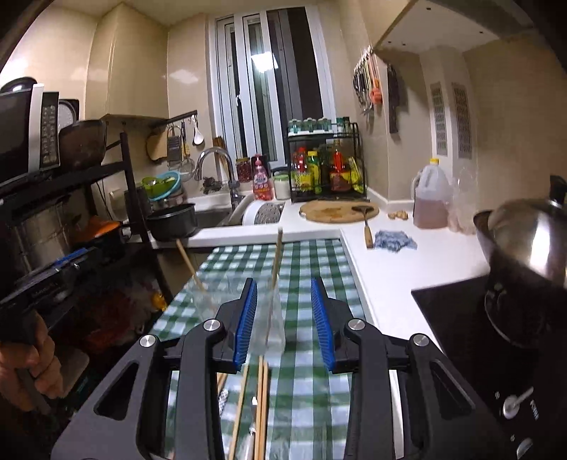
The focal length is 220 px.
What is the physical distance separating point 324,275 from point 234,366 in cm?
54.5

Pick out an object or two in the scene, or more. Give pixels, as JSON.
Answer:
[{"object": "glass", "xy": [273, 325]}, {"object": "chopstick", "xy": [276, 258]}]

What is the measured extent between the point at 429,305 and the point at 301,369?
0.26 meters

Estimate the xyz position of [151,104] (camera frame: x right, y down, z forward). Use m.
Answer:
(-0.804, -0.780, 0.980)

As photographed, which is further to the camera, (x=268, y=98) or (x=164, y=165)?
(x=164, y=165)

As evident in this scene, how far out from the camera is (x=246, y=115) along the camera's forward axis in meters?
1.26

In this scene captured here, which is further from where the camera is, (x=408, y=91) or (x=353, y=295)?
(x=408, y=91)

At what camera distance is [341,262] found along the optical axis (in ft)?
2.09

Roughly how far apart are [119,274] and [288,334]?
718 mm

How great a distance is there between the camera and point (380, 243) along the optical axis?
576 millimetres

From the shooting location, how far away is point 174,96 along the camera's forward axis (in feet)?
3.69

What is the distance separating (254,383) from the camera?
29.6 cm

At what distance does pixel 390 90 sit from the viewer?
0.63 meters

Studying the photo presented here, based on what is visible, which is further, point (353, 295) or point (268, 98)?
point (268, 98)

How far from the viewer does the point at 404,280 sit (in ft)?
1.39

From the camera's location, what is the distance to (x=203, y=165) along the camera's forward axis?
1.29 m

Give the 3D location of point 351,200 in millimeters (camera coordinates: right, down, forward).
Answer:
(334, -153, 1027)

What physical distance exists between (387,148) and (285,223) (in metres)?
0.51
